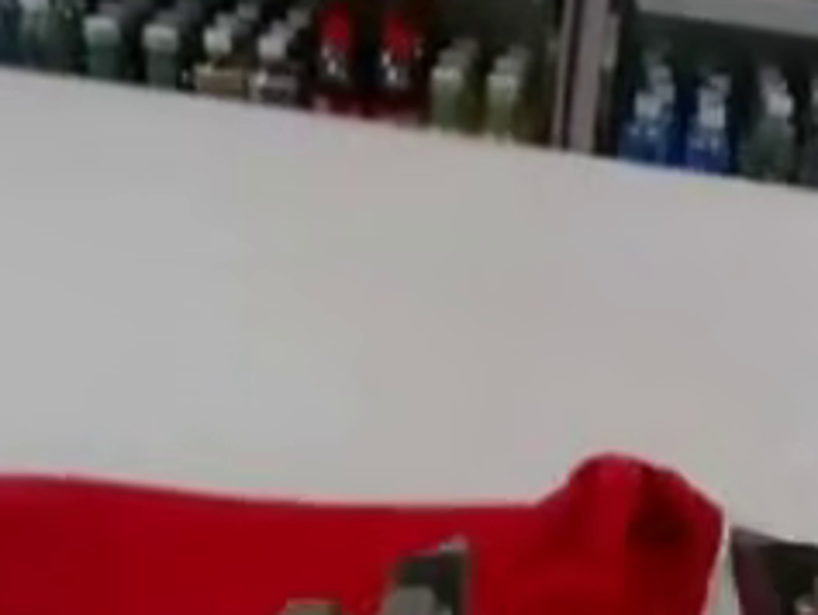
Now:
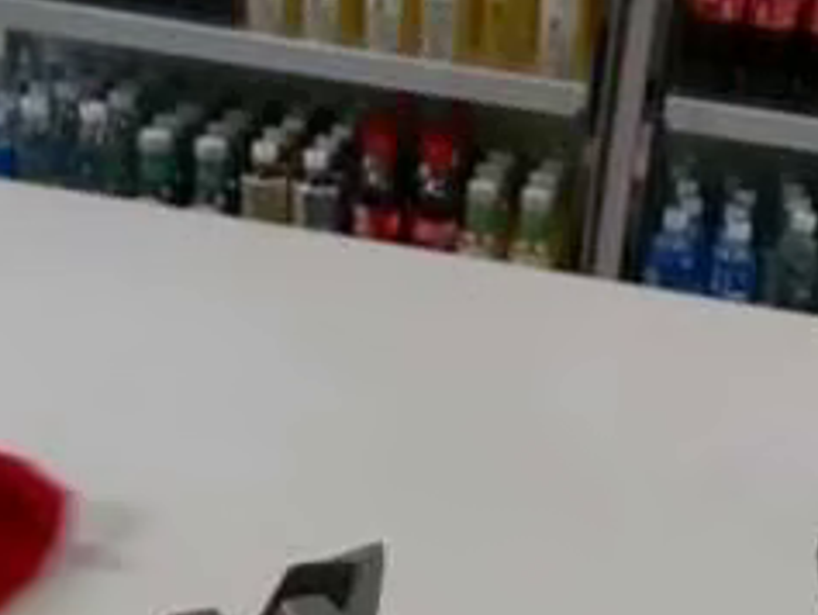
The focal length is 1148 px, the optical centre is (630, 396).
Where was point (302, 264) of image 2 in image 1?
[244, 140]
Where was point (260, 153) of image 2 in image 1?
[213, 42]
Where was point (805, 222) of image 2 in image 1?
[781, 107]
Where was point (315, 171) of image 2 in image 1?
[271, 60]
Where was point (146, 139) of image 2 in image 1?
[92, 29]
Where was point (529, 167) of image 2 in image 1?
[495, 53]
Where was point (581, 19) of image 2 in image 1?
out of view
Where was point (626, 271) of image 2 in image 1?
[597, 160]
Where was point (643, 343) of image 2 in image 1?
[608, 218]
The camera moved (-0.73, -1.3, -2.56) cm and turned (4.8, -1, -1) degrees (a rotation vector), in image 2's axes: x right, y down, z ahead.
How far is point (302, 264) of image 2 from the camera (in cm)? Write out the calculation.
Match in image 1: (244, 140)
Lens distortion: small
Corrected for the turn = (244, 140) rotated by (-4.8, 1, 1) degrees = (275, 234)
Parallax in y = 234 − 264 = -30 px
Pixels from centre = 234 − 396 = -162 px
Depth = (focal length × move down − pixels from centre × move ahead) ÷ parallax = (1148 × (-1.3) − (-162) × (-2.56)) ÷ (-30) = (-1492.4 − 414.72) ÷ (-30) = -1907.12 ÷ (-30) = 63.6 cm
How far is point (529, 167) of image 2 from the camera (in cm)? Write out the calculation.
Match in image 1: (495, 53)
Lens distortion: small
Corrected for the turn = (495, 53) rotated by (-4.8, 1, 1) degrees = (523, 154)
Parallax in y = 154 − 167 = -13 px
Pixels from centre = 154 − 396 = -242 px
Depth = (focal length × move down − pixels from centre × move ahead) ÷ parallax = (1148 × (-1.3) − (-242) × (-2.56)) ÷ (-13) = (-1492.4 − 619.52) ÷ (-13) = -2111.92 ÷ (-13) = 162.5 cm
